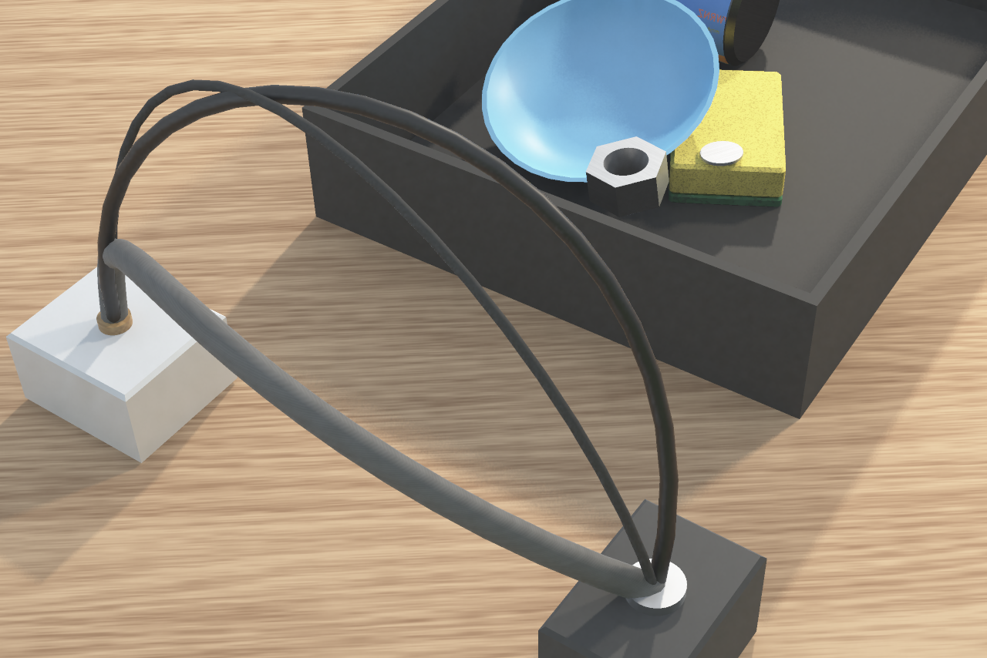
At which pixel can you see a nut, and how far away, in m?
(628,176), 0.843 m

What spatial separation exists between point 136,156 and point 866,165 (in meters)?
0.453

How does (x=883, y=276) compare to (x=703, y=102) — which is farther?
(x=703, y=102)

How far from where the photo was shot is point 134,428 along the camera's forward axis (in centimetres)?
75.6

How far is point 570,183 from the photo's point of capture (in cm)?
92.1

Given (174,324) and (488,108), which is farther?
(488,108)

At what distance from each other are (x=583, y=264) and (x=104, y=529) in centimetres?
28.9

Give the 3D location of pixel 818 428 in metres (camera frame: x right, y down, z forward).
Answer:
(0.158, 0.049, 0.780)

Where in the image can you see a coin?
[721, 153]

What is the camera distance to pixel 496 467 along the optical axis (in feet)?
2.515

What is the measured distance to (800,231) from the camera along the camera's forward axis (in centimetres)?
88.4

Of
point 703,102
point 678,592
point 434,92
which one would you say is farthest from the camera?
point 434,92

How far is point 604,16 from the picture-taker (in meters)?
0.955

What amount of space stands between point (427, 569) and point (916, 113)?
441 millimetres

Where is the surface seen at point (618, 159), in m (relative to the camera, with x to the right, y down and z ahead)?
(0.067, -0.091, 0.866)

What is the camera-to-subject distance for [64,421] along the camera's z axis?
2.612 feet

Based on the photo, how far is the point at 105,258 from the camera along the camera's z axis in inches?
28.35

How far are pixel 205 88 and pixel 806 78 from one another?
48.3 cm

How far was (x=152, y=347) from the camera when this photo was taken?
76.7 centimetres
